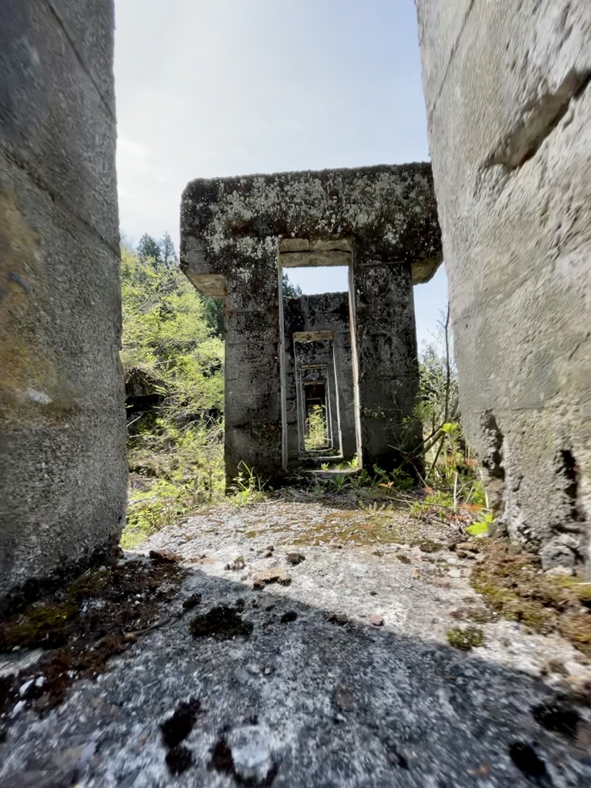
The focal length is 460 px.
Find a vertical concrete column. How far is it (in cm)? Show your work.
Pixel: (252, 368)
Edges: (252, 262), (254, 469)
Apparent span = √((254 - 252)² + (469 - 262)²) = 207 px
True span ≈ 175.0 cm
Depth = focal length × true span / apparent span = 460 × 175.0 / 207 = 388.9 cm
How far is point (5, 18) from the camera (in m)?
1.615
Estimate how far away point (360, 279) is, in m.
3.823
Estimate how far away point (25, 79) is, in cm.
168.0
